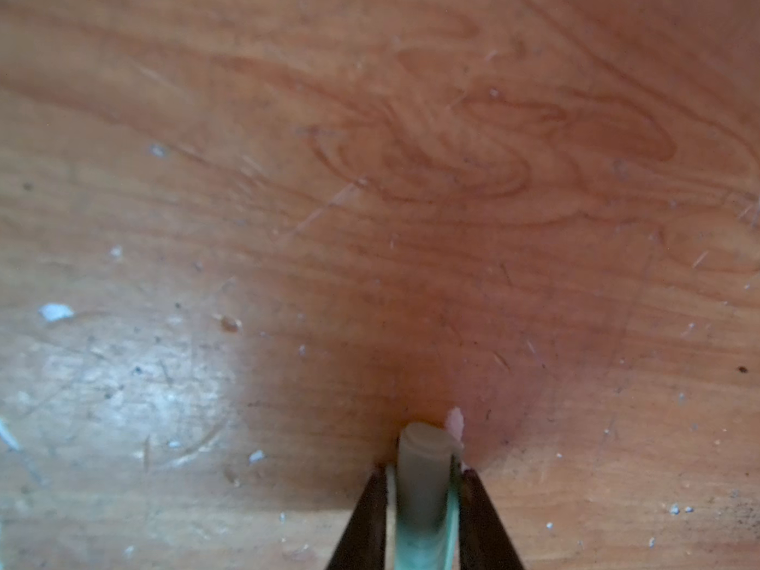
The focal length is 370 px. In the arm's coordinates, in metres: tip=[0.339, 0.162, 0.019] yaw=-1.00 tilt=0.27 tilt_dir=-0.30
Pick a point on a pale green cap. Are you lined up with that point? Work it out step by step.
Pale green cap: pixel (423, 497)
Where the gripper would land: (419, 491)
Gap right in the image ≈ 0.000 m
Gap up in the image ≈ 0.002 m
Image right, in the arm's axes = (cos(yaw), sin(yaw)) = (cos(-1.00), sin(-1.00)) = (0.540, -0.841)
Image up, in the arm's axes = (-sin(yaw), cos(yaw)) = (0.841, 0.540)
Move = gap right * image right + gap up * image up = 0.000 * (0.540, -0.841) + 0.002 * (0.841, 0.540) = (0.002, 0.001) m
Goal = tip + move = (0.339, 0.162) + (0.002, 0.001) = (0.341, 0.163) m
Length of the move = sqrt(0.002^2 + 0.001^2) = 0.002 m
Lined up (within 0.02 m)? 0.002 < 0.02, so yes
